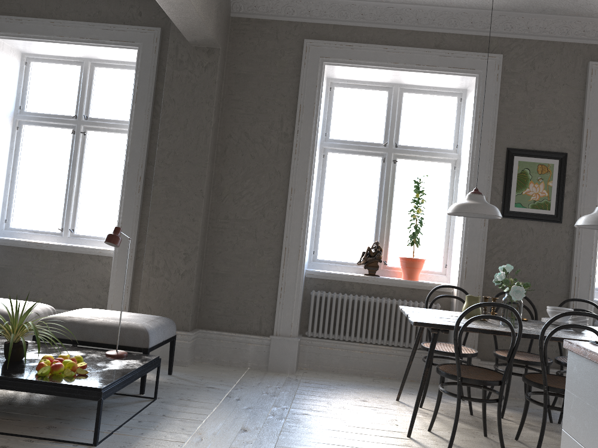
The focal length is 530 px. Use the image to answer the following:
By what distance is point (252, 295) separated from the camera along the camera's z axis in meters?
4.74

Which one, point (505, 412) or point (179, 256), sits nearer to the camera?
point (505, 412)

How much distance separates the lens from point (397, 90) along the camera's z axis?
507 cm

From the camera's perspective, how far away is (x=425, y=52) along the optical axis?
15.3 feet

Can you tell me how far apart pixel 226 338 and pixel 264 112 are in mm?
2048

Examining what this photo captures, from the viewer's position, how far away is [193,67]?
4.69 meters

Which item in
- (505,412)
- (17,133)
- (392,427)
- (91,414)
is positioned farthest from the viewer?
(17,133)

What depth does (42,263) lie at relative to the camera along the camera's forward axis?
5170 millimetres

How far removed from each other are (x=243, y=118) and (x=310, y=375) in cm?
237

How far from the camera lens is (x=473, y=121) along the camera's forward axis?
4618mm

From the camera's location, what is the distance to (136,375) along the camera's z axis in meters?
3.20

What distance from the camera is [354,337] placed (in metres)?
4.78

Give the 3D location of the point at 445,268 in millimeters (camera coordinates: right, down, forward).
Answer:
(1390, 420, 4972)

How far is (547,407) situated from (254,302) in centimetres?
253

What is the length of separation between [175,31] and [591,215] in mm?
3689

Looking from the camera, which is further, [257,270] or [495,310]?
[257,270]

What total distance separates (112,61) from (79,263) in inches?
79.3

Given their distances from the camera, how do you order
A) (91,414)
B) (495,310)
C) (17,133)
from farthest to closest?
1. (17,133)
2. (495,310)
3. (91,414)

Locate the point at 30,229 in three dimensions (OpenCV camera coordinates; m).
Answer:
(-2.67, 0.06, 5.39)

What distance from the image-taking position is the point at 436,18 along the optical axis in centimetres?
466

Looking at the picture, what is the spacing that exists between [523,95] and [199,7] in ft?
9.29

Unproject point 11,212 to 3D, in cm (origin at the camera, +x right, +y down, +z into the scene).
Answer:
(-287, -12, 542)

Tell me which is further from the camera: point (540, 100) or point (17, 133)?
point (17, 133)
